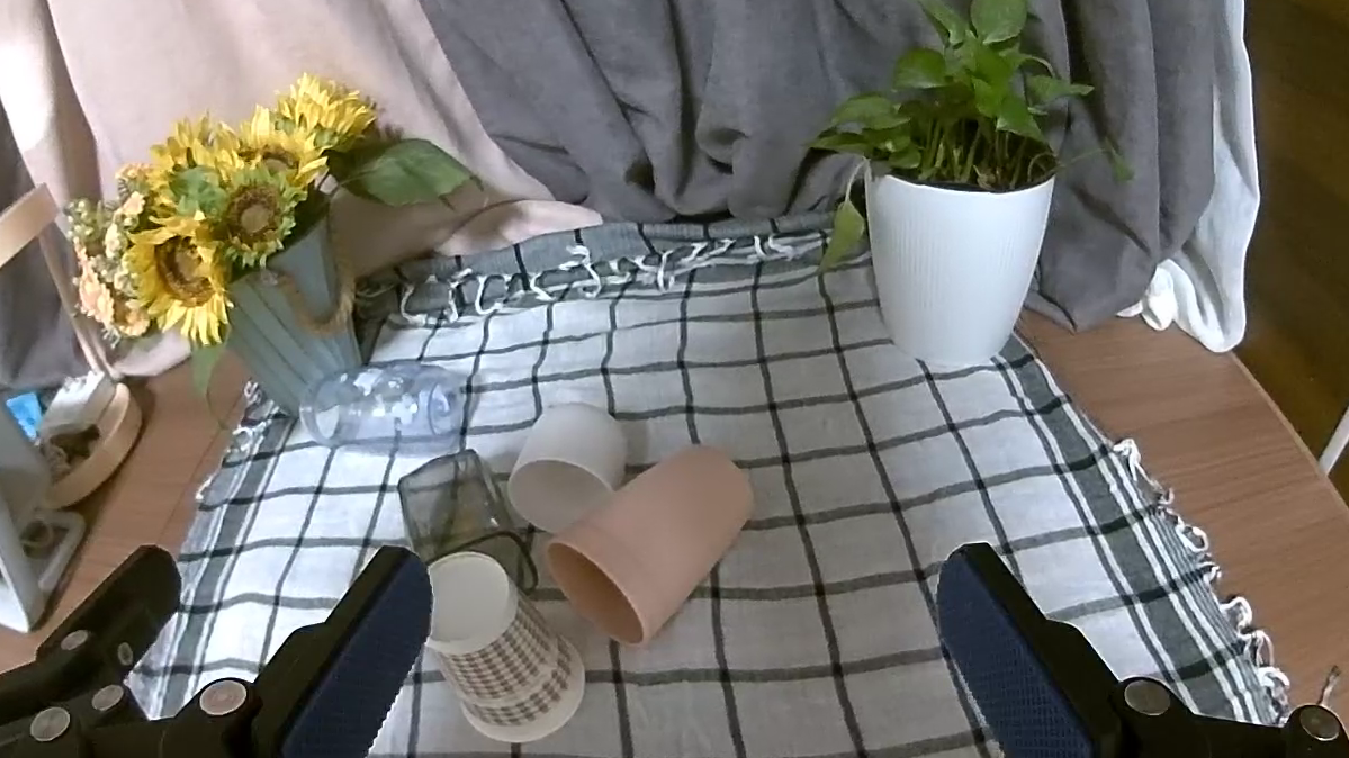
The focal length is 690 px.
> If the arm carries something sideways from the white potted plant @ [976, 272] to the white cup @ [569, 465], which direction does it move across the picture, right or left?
left
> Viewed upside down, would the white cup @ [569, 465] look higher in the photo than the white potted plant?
yes
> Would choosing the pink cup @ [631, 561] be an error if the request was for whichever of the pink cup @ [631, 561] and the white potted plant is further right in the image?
yes
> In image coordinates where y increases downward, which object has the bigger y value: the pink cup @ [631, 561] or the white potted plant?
the pink cup
